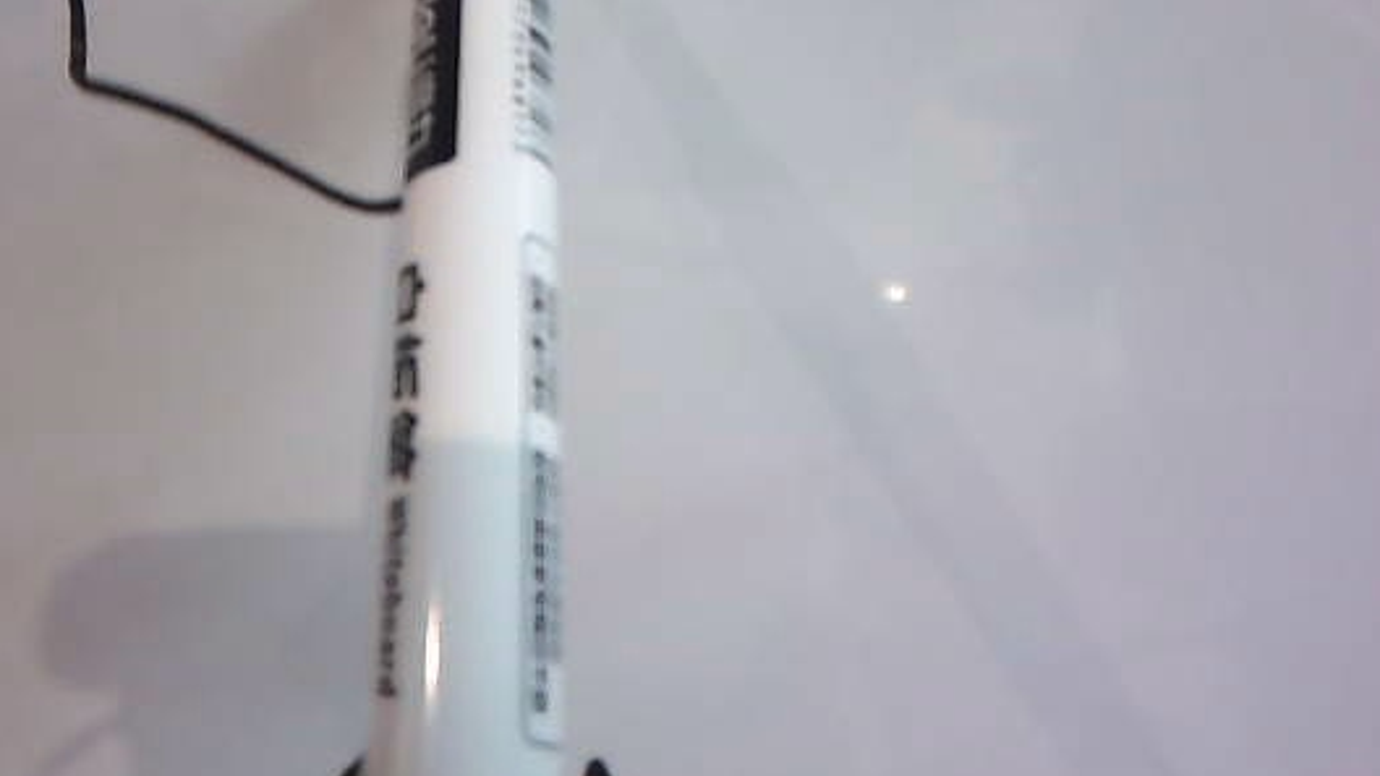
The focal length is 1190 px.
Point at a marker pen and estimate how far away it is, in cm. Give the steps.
Position in the image: (476, 354)
Edge pixels: (394, 370), (556, 367)
Size in the image = √((556 - 394)² + (370 - 367)²) = 162 px
Physical size ≈ 1.4 cm
Depth = focal length × physical size / size in the image = 1190 × 1.4 / 162 = 10.3 cm
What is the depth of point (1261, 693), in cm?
20.0
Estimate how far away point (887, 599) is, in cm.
20.3
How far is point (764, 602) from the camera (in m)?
0.21
